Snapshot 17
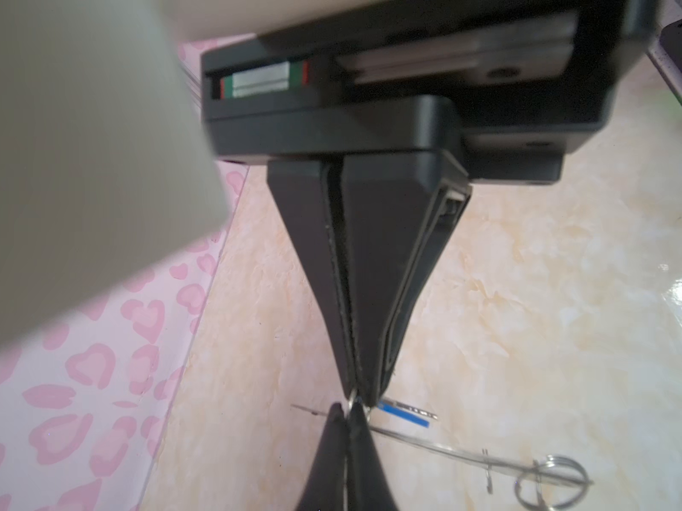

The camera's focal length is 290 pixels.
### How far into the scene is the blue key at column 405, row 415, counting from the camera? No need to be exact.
Its depth is about 293 millimetres.

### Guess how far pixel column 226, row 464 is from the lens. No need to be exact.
About 385 millimetres from the camera.

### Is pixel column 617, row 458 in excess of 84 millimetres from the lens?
Yes.

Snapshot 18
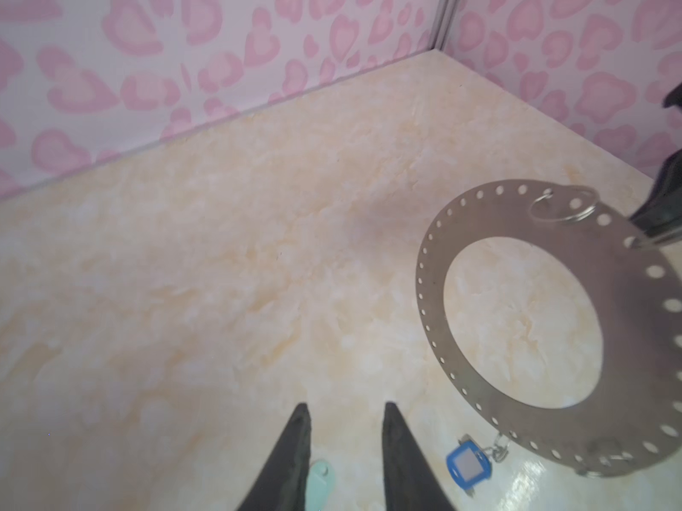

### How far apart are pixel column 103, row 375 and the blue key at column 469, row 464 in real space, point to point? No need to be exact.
About 340 millimetres.

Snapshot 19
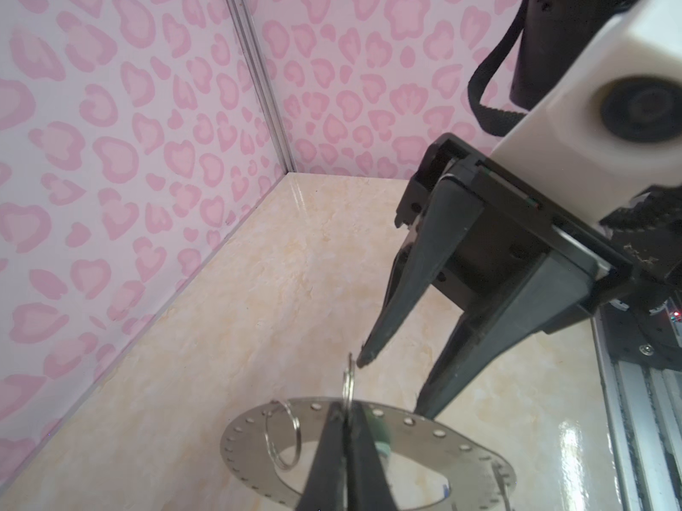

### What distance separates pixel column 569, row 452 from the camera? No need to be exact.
312 millimetres or so.

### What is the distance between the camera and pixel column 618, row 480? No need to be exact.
Somewhere near 291 millimetres.

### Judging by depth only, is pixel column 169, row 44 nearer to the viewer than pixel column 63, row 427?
No.

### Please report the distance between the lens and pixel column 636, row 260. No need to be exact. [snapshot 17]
The depth is 246 millimetres.

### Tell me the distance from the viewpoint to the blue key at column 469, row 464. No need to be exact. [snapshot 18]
252 millimetres.

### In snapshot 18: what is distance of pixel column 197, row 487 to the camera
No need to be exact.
Estimated at 231 millimetres.

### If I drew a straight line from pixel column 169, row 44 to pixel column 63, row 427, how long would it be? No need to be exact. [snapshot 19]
They're about 642 millimetres apart.

